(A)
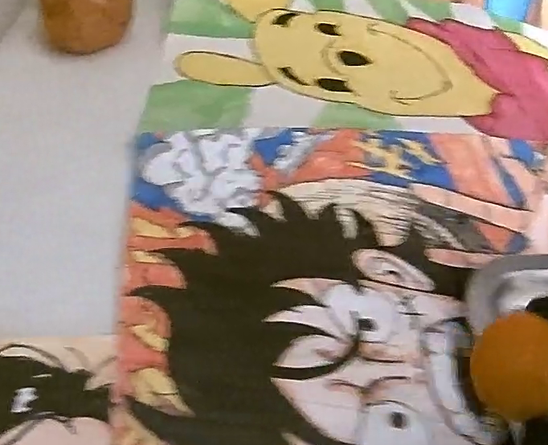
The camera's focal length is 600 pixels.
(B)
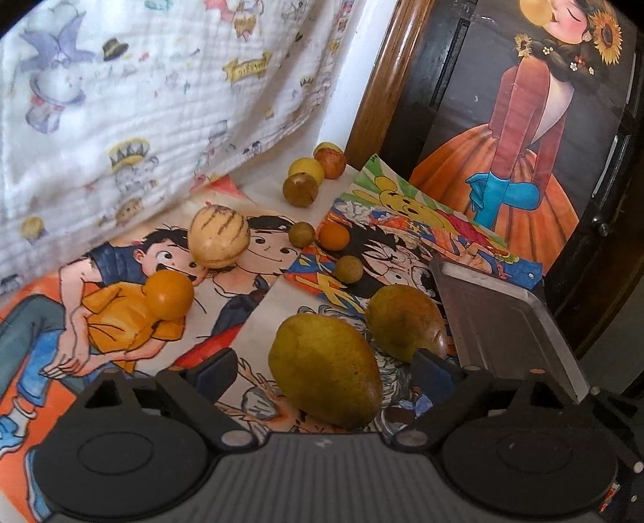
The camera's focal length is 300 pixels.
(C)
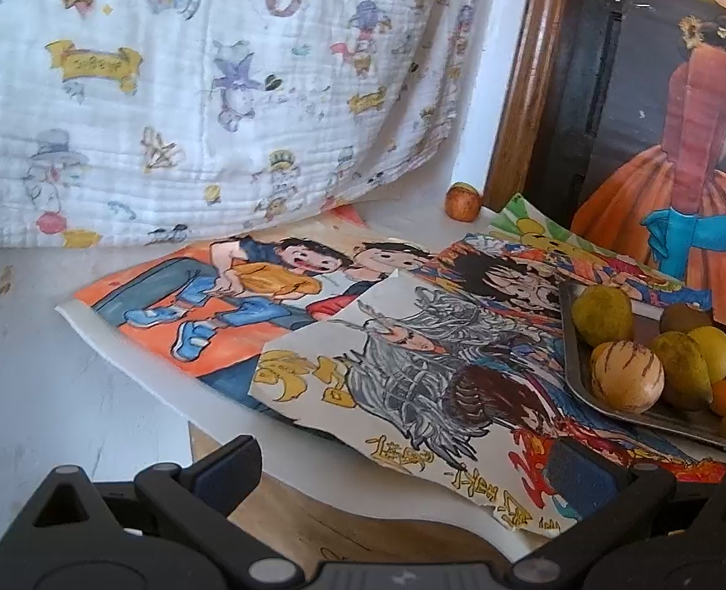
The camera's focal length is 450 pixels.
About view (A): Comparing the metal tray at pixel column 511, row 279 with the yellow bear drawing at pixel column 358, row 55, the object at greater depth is the yellow bear drawing.
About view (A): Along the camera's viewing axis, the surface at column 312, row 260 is 26.5 cm out.
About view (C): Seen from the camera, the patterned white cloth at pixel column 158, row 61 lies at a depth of 25.4 cm.
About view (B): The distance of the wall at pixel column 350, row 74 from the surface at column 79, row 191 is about 60.3 cm.
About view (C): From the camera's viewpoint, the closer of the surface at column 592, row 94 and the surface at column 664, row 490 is the surface at column 664, row 490.
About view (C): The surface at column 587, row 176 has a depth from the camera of 91.7 cm.
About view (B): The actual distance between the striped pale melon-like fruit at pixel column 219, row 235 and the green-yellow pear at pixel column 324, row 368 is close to 13.3 cm.
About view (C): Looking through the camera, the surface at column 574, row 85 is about 87.3 cm away.
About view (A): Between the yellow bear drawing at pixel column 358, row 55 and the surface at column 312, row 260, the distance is 21.0 cm.
